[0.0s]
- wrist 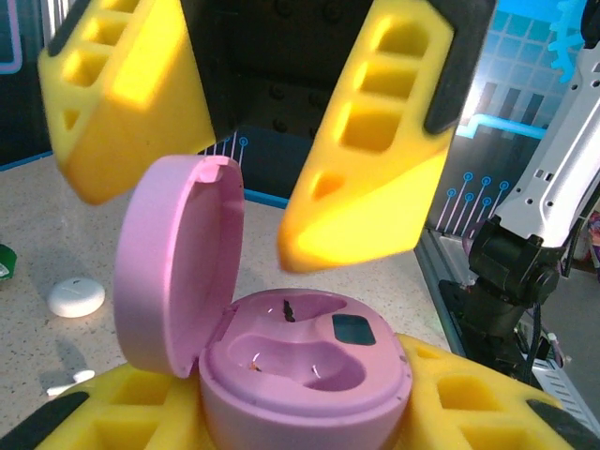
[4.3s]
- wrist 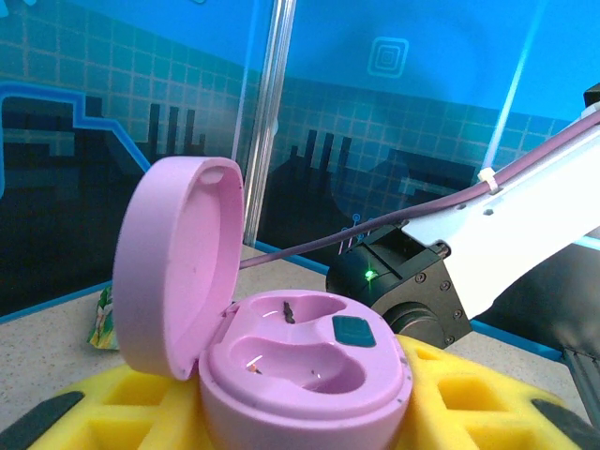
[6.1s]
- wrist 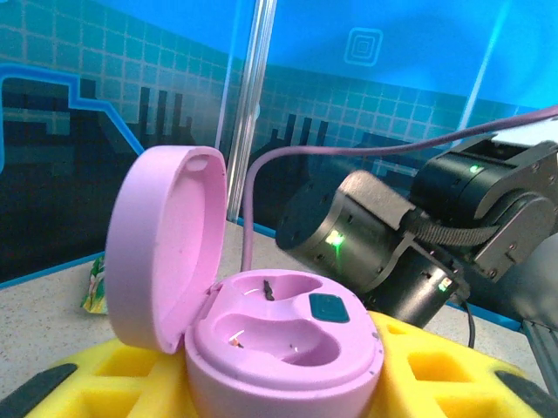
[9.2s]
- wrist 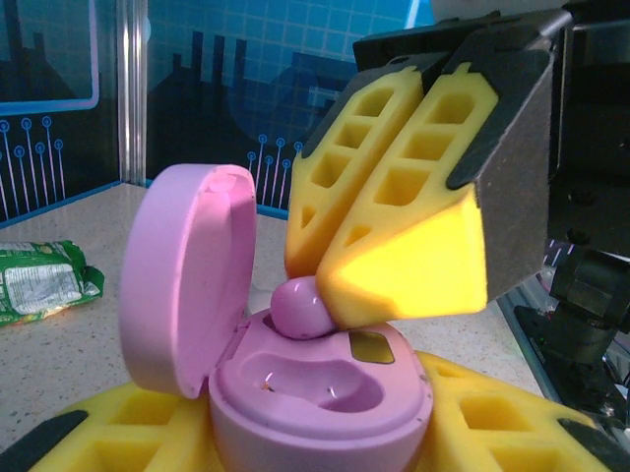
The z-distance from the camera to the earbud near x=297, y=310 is 0.08 metres.
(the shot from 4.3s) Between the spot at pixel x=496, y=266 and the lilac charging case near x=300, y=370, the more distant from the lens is the spot at pixel x=496, y=266.
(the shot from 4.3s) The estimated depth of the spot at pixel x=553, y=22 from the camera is 0.62 metres.
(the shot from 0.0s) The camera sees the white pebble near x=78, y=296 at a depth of 0.35 metres.
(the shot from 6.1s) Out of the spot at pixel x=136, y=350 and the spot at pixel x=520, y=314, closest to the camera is the spot at pixel x=136, y=350.
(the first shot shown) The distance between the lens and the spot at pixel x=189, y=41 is 0.11 metres.
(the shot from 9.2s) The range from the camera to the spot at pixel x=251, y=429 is 0.05 metres.
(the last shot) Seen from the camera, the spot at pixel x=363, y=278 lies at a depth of 0.08 metres.
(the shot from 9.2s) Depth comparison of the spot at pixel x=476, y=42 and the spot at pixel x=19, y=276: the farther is the spot at pixel x=19, y=276.
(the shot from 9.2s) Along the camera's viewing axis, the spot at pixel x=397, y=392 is 0.06 metres out.
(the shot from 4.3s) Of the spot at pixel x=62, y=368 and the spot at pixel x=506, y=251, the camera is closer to the spot at pixel x=506, y=251.
